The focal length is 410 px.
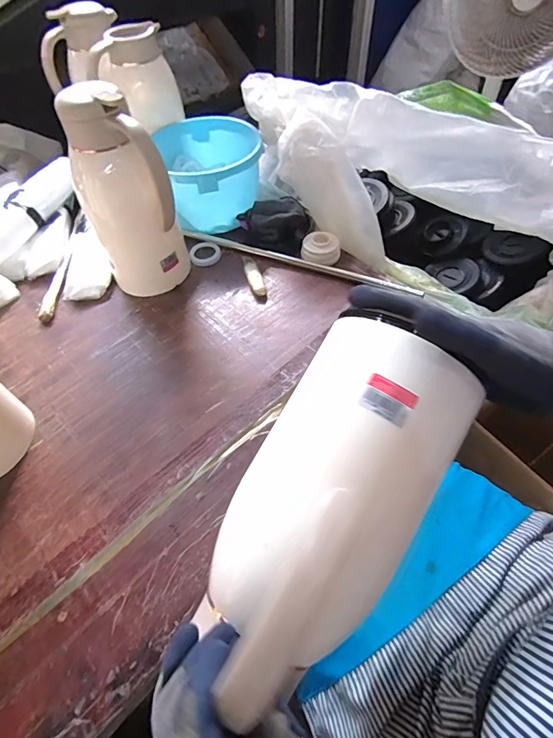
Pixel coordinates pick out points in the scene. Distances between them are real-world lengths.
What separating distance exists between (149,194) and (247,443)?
1.257 ft

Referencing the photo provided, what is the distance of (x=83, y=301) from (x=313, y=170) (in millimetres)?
440

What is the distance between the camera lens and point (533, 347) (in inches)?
10.37

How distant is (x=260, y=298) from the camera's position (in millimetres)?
669

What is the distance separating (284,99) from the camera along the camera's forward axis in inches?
27.08

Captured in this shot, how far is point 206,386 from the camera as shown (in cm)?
56.9

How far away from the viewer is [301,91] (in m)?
0.768

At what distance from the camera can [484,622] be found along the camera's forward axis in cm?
41.7

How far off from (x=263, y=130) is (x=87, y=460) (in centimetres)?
62.5

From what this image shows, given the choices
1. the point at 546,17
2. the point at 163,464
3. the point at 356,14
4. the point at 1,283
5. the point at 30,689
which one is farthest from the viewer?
the point at 356,14

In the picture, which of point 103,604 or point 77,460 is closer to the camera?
point 103,604

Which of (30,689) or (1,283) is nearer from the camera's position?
(30,689)

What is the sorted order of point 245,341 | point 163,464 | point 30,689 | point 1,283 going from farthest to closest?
point 1,283
point 245,341
point 163,464
point 30,689

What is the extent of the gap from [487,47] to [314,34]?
124.5 cm

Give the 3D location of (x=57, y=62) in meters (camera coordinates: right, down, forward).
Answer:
(-0.423, -0.592, 0.791)

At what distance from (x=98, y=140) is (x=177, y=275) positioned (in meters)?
0.221

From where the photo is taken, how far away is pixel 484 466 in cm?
71.8

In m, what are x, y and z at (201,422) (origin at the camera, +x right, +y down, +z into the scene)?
(-0.099, 0.071, 0.538)

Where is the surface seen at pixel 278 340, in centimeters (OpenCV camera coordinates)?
(0.4, -4.3, 61.8)

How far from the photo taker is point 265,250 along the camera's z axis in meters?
0.728

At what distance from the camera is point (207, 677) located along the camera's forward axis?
220 millimetres

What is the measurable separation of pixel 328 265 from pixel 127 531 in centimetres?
50.1

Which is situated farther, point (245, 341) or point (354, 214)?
point (354, 214)
